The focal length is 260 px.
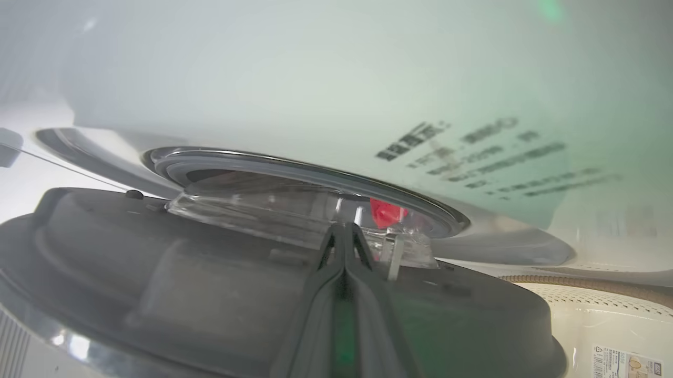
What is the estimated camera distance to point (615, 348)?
1.145ft

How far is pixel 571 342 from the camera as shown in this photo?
1.232 feet

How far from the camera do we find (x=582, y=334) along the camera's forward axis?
1.239 feet

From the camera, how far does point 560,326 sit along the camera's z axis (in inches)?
14.76
